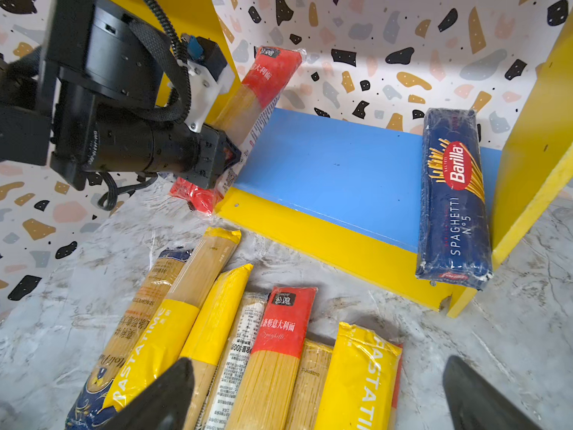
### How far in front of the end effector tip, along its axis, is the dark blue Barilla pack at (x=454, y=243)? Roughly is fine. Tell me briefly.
16 cm or so.

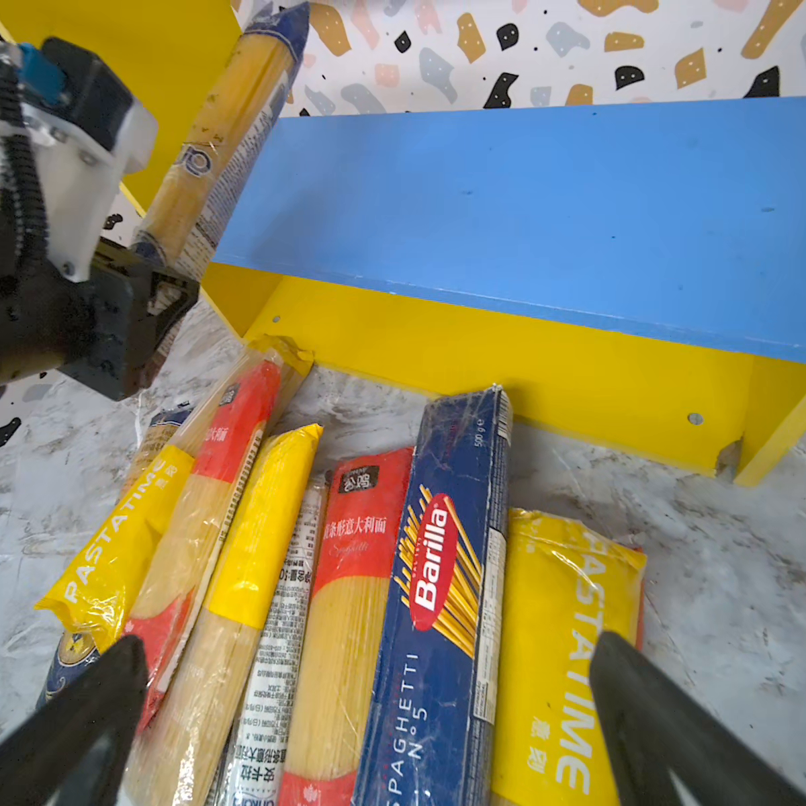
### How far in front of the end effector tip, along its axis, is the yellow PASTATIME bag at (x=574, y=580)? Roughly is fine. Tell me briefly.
13 cm or so.

